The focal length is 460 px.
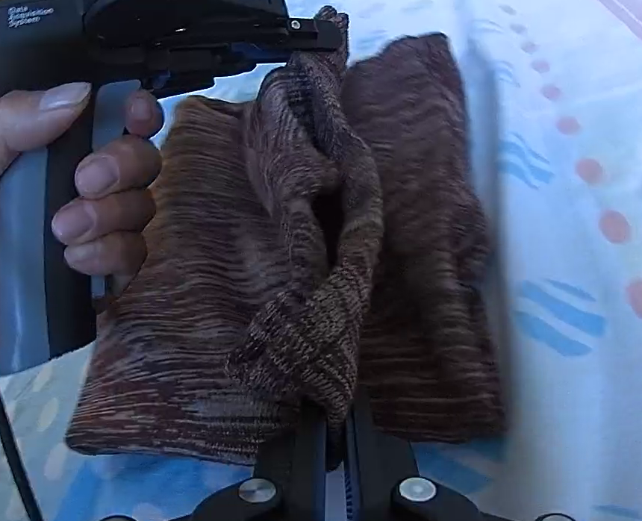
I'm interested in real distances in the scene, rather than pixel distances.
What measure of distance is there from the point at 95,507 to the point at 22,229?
0.145m

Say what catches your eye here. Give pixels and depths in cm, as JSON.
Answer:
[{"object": "brown striped knit garment", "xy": [421, 245], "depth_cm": 15.5}]

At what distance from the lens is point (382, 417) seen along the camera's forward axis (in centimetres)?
12.7

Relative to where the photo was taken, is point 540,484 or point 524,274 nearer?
point 540,484

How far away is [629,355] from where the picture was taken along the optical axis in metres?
0.104

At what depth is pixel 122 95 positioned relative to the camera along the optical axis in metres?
0.147

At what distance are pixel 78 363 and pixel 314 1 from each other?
52.7cm

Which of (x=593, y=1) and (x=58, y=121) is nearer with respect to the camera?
(x=58, y=121)

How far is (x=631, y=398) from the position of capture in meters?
0.096

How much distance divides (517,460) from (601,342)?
41mm

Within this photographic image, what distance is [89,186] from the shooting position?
0.137 m

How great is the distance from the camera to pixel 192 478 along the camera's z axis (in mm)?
166

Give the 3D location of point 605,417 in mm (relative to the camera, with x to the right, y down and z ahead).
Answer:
(74, 40, 97)

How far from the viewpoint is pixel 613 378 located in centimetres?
10.2

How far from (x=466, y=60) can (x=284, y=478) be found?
24.8cm

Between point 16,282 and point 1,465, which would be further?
point 1,465

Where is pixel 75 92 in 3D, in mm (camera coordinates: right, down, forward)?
(-79, -54, 125)

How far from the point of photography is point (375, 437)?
0.098 metres
